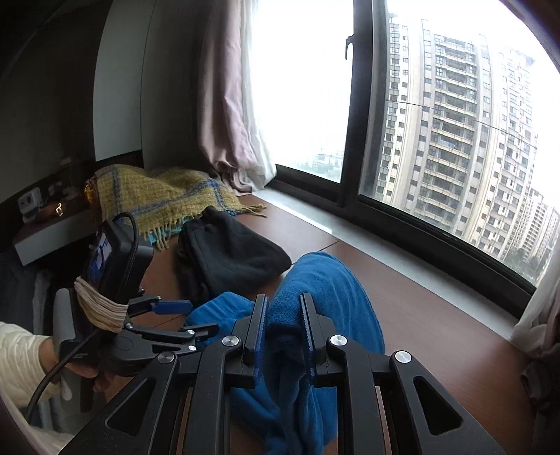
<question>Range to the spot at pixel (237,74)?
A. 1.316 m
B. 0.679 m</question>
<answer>B.</answer>
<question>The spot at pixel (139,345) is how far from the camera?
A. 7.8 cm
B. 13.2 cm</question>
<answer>B.</answer>
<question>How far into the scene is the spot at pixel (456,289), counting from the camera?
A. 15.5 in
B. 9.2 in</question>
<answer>A.</answer>
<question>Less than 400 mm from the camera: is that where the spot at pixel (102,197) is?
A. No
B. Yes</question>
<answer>A.</answer>
